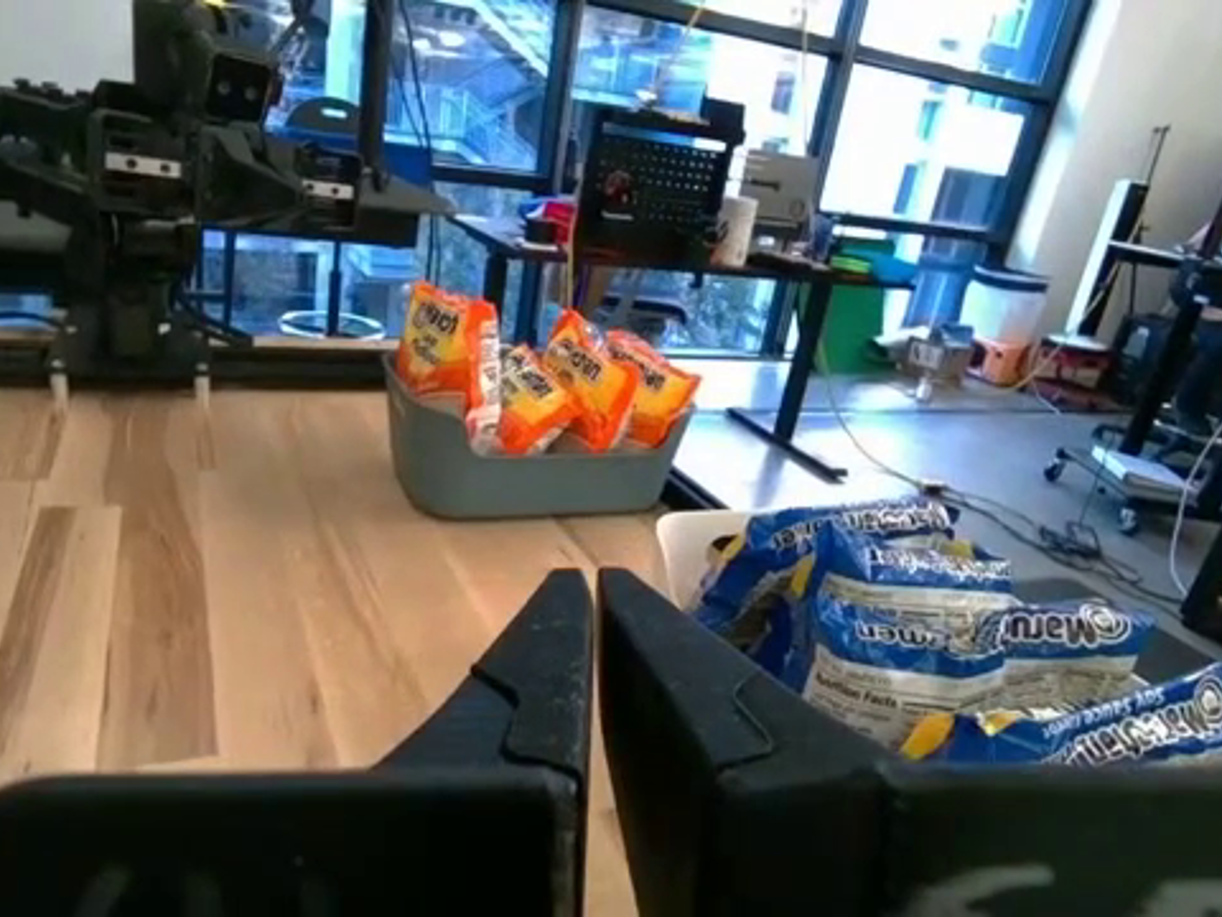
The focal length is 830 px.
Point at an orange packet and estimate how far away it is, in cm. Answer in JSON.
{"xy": [599, 380], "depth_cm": 53.3}
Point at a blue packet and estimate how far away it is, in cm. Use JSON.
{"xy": [1177, 722], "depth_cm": 24.3}
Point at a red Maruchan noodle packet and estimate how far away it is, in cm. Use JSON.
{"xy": [538, 406], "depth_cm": 52.2}
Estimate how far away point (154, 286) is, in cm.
66.6
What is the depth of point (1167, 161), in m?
4.738
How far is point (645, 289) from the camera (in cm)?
364.4
